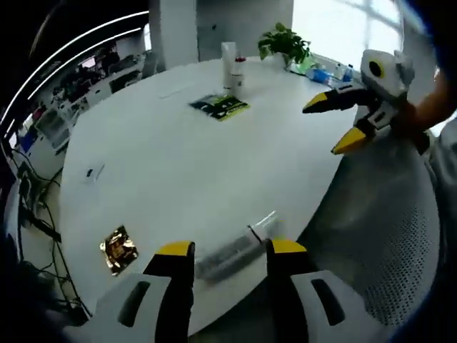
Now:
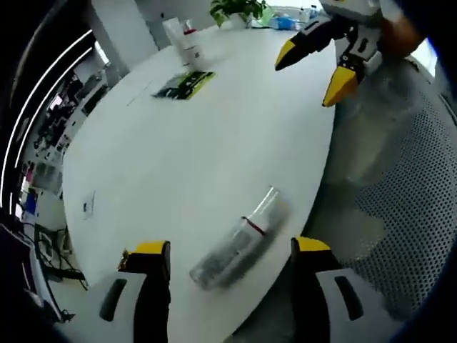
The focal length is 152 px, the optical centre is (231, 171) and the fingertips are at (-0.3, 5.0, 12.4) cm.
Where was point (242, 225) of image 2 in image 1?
[246, 231]
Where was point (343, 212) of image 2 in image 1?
[324, 252]
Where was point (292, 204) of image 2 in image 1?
[286, 227]
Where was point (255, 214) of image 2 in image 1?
[258, 225]
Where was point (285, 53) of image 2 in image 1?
[315, 102]
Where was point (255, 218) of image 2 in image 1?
[258, 228]
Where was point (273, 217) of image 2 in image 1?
[271, 232]
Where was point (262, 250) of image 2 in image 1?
[257, 255]
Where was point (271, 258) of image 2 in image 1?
[262, 262]
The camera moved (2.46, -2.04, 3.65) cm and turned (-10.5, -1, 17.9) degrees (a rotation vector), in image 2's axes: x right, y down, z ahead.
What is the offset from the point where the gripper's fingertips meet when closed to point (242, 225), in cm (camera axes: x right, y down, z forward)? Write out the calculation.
In image 1: (246, 231)
Lens distortion: small
Corrected for the turn = (246, 231) rotated by (10.5, 1, -17.9) degrees = (261, 194)
Disparity in y = 194 - 225 = -31 px
Pixels from centre = 194 - 171 = 23 px
Depth = (focal length * move down - pixels from centre * move ahead) / disparity = (152 * (-2.04) - 23 * 3.65) / (-31) = (-310.08 - 83.95) / (-31) = -394.03 / (-31) = 12.7 cm
Right of the camera ~ 1.0 cm
Down from the camera ~ 4.7 cm
Offset = (right, down, depth) - fingertips = (1.0, 4.7, 12.7) - (-0.3, 5.0, 12.4) = (1.3, -0.3, 0.3) cm
Between the fingers? yes
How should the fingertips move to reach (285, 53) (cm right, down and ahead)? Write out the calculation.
In image 1: (315, 102)
Lens distortion: too large to triangulate
Depth ~ 14.2 cm
Right of the camera ~ 7.0 cm
Down from the camera ~ -15.1 cm
Offset = (right, down, depth) - fingertips = (7.0, -15.1, 14.2) - (-0.3, 5.0, 12.4) = (7.3, -20.1, 1.8) cm
Between the fingers? no
